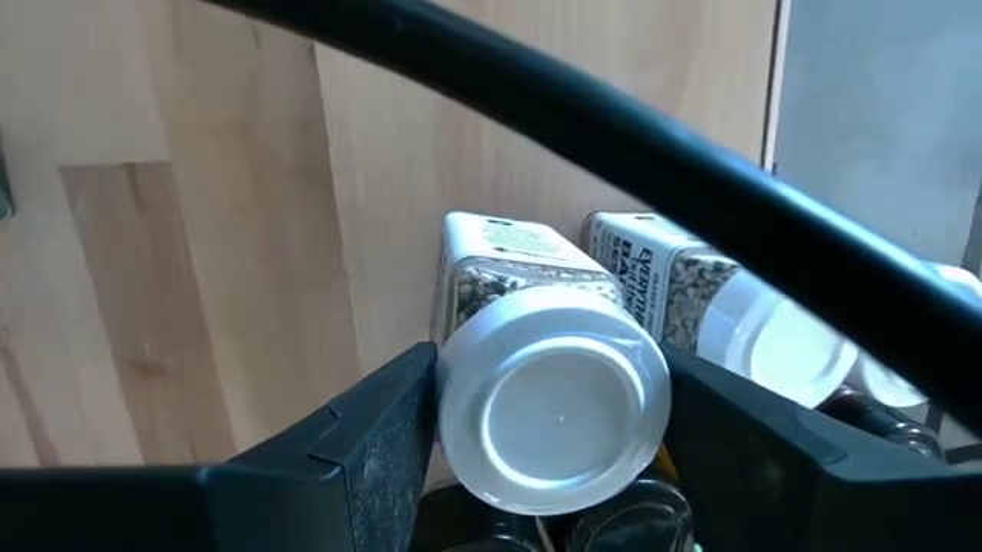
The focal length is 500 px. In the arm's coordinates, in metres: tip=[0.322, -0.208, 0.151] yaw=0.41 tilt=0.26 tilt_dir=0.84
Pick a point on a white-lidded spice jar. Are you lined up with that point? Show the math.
White-lidded spice jar: at (711, 312)
Going straight down, the gripper lands at: (548, 362)
Gap right in the image ≈ 0.052 m
Gap up in the image ≈ 0.004 m
Image right, in the arm's axes = (cos(yaw), sin(yaw)) = (cos(0.41), sin(0.41)) = (0.917, 0.399)
Image up, in the arm's axes = (-sin(yaw), cos(yaw)) = (-0.399, 0.917)
Move = gap right × image right + gap up × image up = 0.052 × (0.917, 0.399) + 0.004 × (-0.399, 0.917) = (0.046, 0.024) m
Target = tip + move = (0.322, -0.208) + (0.046, 0.024) = (0.368, -0.184) m
Distance to move = √(0.046² + 0.024²) = 0.052 m
Lined up (within 0.02 m)? 0.052 ≥ 0.02, so no
